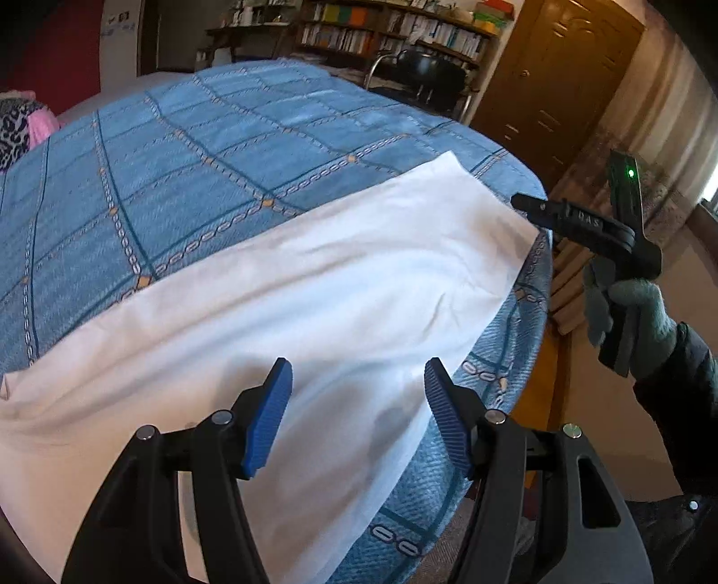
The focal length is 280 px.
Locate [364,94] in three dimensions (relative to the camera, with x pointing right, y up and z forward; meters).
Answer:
(0.019, 0.475, 0.532)

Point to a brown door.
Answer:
[560,90]

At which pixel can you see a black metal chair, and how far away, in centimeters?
[422, 76], 126.3 centimeters

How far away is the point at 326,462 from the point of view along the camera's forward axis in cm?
10.9

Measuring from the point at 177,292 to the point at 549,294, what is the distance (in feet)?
1.062

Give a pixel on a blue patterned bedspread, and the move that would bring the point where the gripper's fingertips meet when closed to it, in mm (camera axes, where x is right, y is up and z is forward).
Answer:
(224, 148), offset (-170, 221, 159)

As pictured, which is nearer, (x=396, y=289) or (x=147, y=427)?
(x=147, y=427)

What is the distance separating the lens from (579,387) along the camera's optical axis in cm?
75.9

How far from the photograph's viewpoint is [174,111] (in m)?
0.356

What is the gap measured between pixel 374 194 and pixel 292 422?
0.190 metres

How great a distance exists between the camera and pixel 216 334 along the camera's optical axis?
12.9cm

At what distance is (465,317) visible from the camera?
0.188 meters

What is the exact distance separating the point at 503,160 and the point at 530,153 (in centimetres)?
177.6

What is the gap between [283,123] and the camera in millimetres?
357

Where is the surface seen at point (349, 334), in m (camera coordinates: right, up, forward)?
(-0.004, -0.022, 0.151)

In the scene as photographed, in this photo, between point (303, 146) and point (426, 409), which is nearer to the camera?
point (426, 409)

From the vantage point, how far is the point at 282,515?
8.8 centimetres

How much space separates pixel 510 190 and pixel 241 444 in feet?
1.422

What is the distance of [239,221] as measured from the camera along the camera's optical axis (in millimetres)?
215

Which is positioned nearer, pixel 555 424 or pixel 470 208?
pixel 470 208
